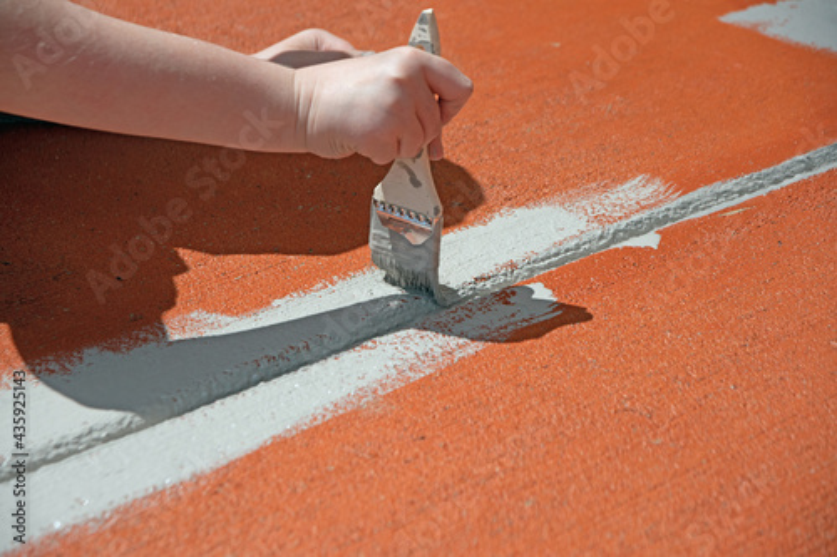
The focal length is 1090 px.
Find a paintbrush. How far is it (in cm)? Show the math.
Position in the image: (410, 204)
Edge pixels: (407, 288), (424, 10)
Size in the image = sqrt((424 - 407)^2 + (288 - 10)^2) = 279 px
Physical size: about 18.5 cm
Distance from the camera = focal length * physical size / size in the image = 1090 * 18.5 / 279 = 72.3 cm
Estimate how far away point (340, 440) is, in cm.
63.2
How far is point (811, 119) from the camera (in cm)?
92.3
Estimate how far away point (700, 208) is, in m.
0.820
